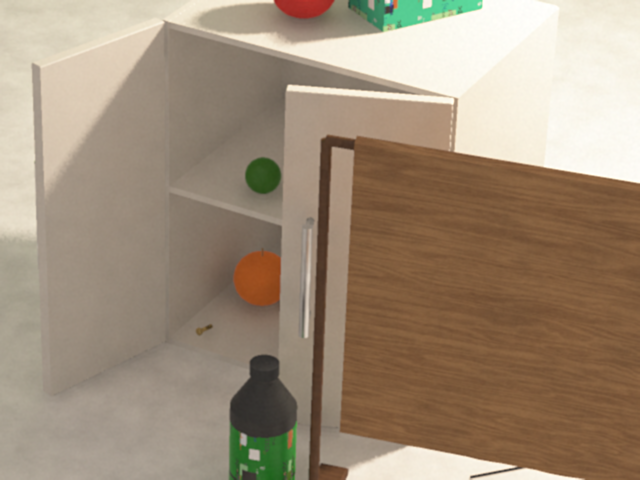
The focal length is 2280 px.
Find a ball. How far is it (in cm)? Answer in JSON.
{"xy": [263, 175], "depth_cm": 245.0}
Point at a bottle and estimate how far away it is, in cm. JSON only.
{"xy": [263, 425], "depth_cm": 225.6}
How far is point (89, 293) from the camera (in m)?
2.463
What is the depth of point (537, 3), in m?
2.455
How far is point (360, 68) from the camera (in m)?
2.303
